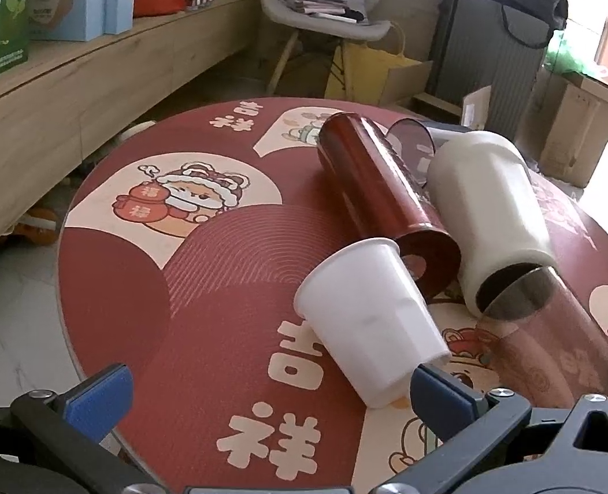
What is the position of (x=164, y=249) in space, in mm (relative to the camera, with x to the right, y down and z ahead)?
(-92, 1, 275)

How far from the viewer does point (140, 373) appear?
0.20 meters

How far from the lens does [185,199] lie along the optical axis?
0.33m

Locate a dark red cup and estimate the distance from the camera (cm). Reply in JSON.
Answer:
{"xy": [384, 197], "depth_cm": 27.2}

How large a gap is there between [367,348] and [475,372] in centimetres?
9.6

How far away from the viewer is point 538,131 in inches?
69.05

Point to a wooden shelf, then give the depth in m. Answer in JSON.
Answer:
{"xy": [5, 104], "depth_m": 0.506}

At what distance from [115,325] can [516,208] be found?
0.26 meters

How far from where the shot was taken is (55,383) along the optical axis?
630 mm

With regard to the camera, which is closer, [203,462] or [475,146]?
[203,462]

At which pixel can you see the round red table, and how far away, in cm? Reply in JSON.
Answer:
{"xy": [183, 324], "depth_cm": 22.9}

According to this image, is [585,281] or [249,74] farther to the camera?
[249,74]

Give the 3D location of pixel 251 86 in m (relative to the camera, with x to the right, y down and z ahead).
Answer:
(-0.214, -0.680, 1.728)

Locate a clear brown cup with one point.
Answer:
(560, 342)

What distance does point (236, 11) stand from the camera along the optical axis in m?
1.43

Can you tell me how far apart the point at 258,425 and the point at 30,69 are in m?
0.67

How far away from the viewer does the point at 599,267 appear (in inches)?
14.91

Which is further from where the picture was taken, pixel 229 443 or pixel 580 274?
pixel 580 274

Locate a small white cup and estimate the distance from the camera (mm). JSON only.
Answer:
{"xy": [370, 318], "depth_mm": 192}

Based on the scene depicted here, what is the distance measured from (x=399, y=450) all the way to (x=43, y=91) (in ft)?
2.35

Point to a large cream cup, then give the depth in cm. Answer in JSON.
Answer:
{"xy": [487, 209], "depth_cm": 27.1}

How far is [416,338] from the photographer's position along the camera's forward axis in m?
0.18

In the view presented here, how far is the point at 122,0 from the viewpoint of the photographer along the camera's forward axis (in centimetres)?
71.4
